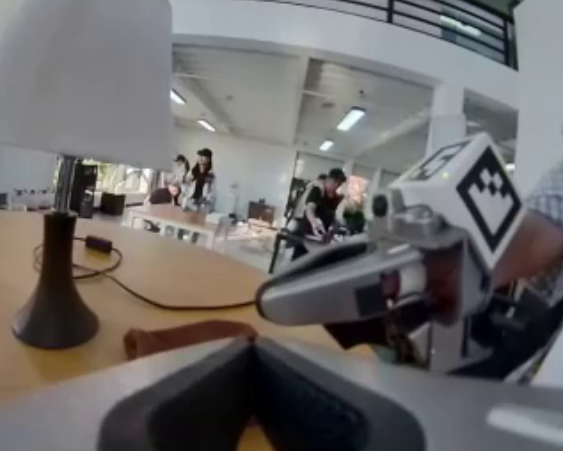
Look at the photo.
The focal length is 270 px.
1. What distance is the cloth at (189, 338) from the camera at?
0.25 metres
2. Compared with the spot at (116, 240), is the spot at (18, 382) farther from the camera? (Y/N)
N
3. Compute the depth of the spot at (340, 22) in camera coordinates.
2.11 metres
